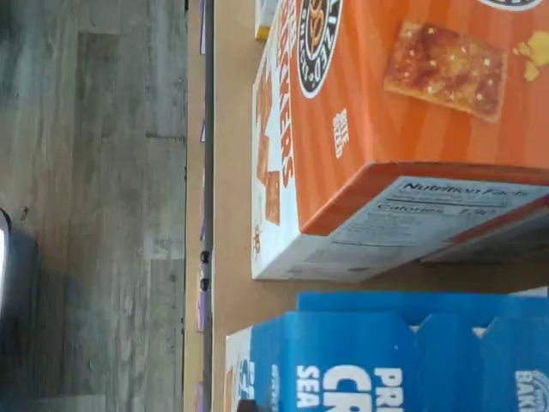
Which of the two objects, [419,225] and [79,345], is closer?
[419,225]

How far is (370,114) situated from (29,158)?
1.042 meters

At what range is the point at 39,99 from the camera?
1072 mm

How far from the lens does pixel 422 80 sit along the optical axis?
0.140 metres

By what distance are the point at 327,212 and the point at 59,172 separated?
97.8 centimetres

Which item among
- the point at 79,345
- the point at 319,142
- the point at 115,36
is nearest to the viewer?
the point at 319,142

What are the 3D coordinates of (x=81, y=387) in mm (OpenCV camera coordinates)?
(-361, 311, 942)

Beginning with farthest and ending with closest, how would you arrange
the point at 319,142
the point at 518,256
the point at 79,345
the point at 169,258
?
the point at 169,258
the point at 79,345
the point at 518,256
the point at 319,142

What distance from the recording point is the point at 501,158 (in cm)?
13.7

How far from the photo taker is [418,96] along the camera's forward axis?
0.455ft

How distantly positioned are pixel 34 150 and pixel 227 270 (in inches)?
33.95

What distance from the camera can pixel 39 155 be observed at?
1.040 m

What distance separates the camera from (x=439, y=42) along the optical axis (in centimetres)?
14.4

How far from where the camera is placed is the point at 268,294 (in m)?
0.330

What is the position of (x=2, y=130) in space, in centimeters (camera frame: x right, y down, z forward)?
(-55.8, -17.0, 103.9)

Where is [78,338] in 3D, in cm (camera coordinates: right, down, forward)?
(-37.6, 22.8, 96.3)

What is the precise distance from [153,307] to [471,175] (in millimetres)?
933

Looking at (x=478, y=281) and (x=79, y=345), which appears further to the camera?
(x=79, y=345)

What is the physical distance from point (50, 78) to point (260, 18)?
881 mm

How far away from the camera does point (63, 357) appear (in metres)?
0.950

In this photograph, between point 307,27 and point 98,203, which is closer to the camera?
point 307,27

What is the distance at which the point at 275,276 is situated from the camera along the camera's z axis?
318 millimetres

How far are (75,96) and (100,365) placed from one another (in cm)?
54.8
